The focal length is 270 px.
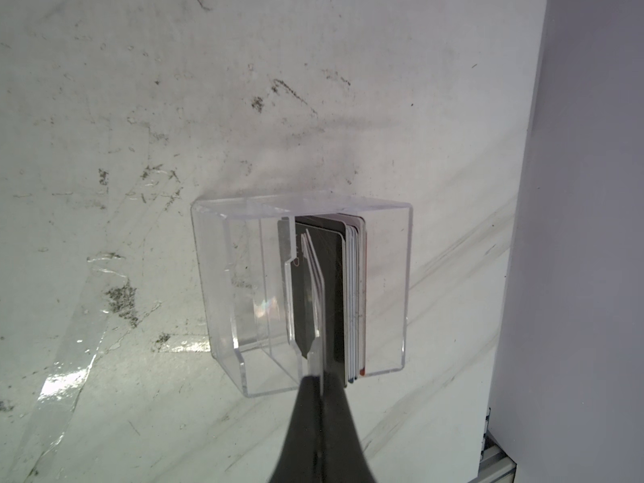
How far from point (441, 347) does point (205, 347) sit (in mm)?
232

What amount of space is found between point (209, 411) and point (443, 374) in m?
0.238

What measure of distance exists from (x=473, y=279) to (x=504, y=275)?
4.8cm

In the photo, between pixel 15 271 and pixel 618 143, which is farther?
pixel 618 143

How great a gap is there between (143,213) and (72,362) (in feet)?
0.314

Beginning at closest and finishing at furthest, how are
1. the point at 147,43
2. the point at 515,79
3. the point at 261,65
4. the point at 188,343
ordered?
the point at 147,43
the point at 261,65
the point at 188,343
the point at 515,79

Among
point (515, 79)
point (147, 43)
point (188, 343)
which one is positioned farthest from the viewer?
point (515, 79)

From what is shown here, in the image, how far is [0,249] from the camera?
13.8 cm

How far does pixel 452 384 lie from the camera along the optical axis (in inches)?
12.27

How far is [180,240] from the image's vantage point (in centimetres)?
17.0

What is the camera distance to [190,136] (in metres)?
0.158

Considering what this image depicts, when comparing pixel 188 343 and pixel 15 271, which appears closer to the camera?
pixel 15 271

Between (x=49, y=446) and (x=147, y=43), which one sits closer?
(x=147, y=43)

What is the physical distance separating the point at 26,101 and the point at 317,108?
6.02 inches

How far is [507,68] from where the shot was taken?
0.234m

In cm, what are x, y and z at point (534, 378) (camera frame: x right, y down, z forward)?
(27.9, 16.7, 36.5)

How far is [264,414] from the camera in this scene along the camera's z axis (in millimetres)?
225

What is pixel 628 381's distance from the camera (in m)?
0.281

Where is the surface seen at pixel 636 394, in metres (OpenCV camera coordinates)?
(0.312, 0.142, 0.277)

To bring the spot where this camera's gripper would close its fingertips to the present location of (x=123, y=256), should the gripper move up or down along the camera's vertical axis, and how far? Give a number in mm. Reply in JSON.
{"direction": "up", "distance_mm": 40}

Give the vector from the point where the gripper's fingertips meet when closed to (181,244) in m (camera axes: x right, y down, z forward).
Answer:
(-0.088, -0.047, 0.074)

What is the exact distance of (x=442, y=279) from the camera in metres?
0.265

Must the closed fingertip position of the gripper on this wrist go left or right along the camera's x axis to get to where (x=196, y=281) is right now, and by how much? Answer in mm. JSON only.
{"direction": "left", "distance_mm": 82}

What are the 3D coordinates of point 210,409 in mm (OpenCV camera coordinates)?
(-84, 117, 205)

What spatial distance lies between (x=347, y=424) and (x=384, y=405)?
0.784 ft

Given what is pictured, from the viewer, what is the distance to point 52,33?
12.6cm

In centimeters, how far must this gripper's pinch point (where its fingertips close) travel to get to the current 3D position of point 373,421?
22.2
